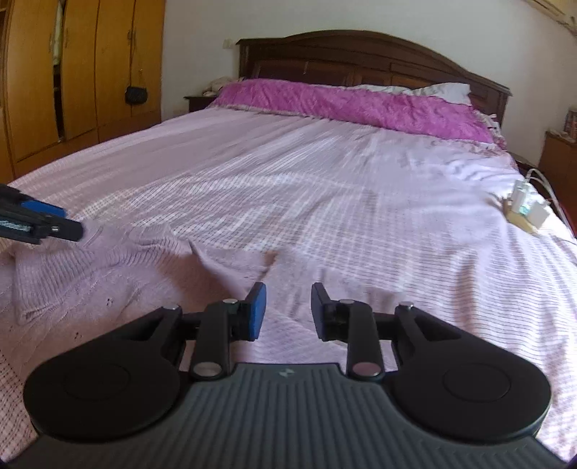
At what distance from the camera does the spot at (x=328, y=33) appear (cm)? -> Roughly 164.6 cm
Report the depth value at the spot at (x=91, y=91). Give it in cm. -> Roughly 154.7 cm
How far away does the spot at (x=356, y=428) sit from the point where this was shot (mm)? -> Roughly 39 mm
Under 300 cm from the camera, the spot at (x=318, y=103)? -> Yes
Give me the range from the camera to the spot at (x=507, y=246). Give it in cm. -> Roughly 37.1 cm
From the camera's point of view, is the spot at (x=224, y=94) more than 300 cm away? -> No
